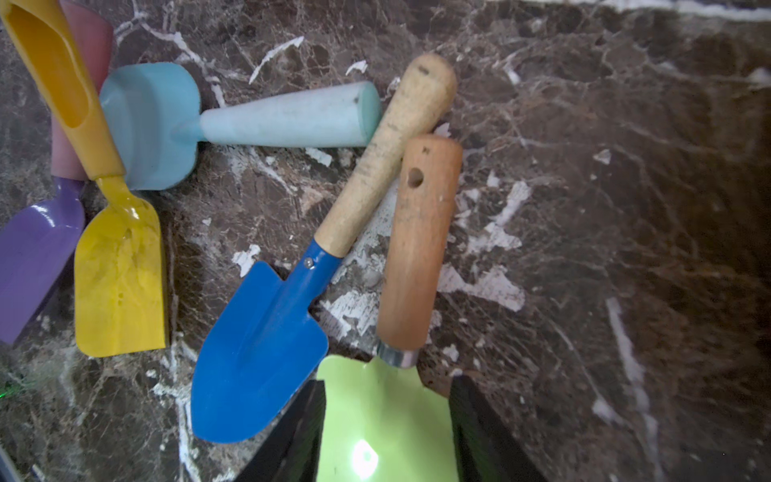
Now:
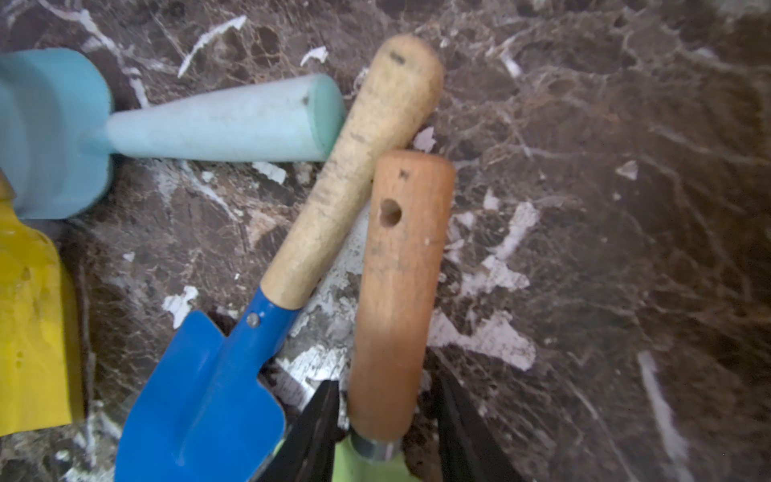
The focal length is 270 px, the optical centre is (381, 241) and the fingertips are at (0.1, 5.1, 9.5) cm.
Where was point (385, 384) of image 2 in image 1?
[407, 304]
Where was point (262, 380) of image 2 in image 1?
[310, 314]
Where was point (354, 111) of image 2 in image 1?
[390, 107]
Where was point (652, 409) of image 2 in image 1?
[616, 343]
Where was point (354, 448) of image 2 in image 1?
[381, 360]
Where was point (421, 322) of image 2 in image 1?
[435, 258]
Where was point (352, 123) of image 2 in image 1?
[389, 116]
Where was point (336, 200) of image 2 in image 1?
[375, 173]
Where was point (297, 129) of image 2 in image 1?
[348, 121]
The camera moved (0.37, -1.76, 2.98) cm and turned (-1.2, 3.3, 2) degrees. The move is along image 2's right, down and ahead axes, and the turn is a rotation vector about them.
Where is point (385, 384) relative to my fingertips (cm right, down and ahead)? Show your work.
Match in image 1: (407, 304)
Lens distortion: small
Corrected for the turn = (407, 304) rotated by (1.2, -3.3, -2) degrees = (393, 297)
Shift in y = 297 - 384 = -87 px
Pixels from centre = 297 - 241 = 56 px
Depth = (focal length * move down - pixels from centre * move ahead) / shift = (270 * (-1.76) - 56 * 2.98) / (-87) = (-475.2 - 166.88) / (-87) = -642.08 / (-87) = 7.4 cm
Right of the camera: about 0.1 cm
Down from the camera: about 3.6 cm
Offset = (right, down, depth) - fingertips = (0.1, 3.6, 7.4) - (0.1, 5.1, 9.5) = (0.0, -1.5, -2.1) cm
Is that point where the fingertips would close? no
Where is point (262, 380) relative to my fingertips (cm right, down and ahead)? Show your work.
Match in image 1: (310, 314)
Lens distortion: small
Corrected for the turn = (310, 314) rotated by (1.2, -3.3, -2) degrees = (296, 312)
Shift in y = 312 - 380 = -68 px
Pixels from centre = 312 - 241 = 71 px
Depth = (focal length * move down - pixels from centre * move ahead) / shift = (270 * (-1.76) - 71 * 2.98) / (-68) = (-475.2 - 211.58) / (-68) = -686.78 / (-68) = 10.1 cm
Right of the camera: about -4.5 cm
Down from the camera: about 4.8 cm
Offset = (right, down, depth) - fingertips = (-4.5, 4.8, 10.1) - (0.1, 5.1, 9.5) = (-4.6, -0.3, 0.6) cm
Is that point where the fingertips would close? maybe
